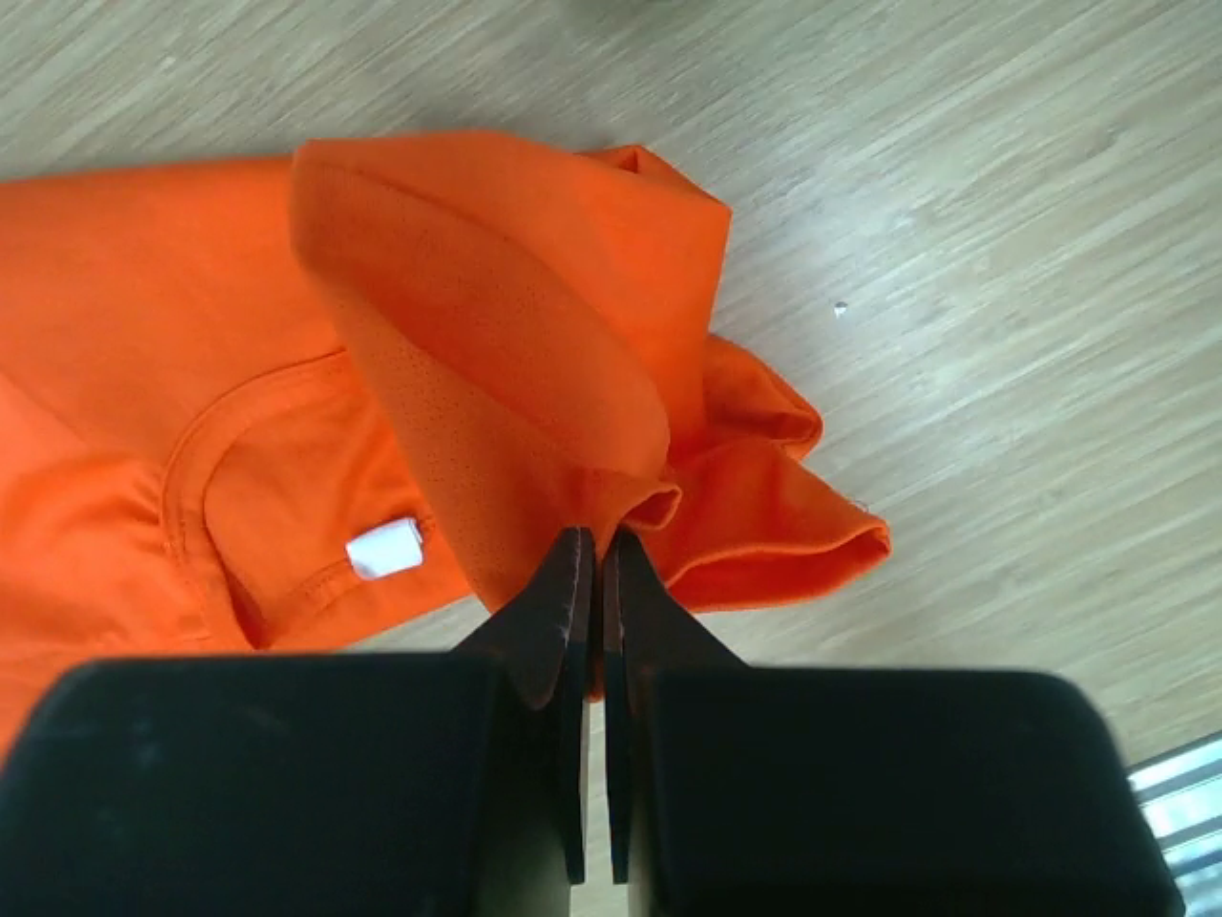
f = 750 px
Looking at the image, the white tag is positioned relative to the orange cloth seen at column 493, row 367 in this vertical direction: down.
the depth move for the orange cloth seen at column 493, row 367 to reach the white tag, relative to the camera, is farther
